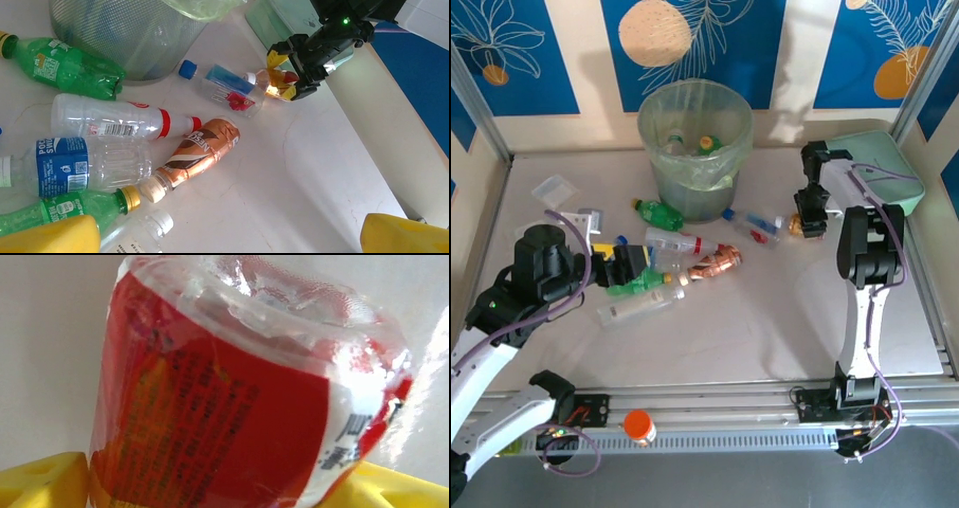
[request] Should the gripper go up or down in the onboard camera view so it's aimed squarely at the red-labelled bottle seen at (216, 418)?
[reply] Up
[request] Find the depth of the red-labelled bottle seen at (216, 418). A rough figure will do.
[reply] Approximately 2 inches
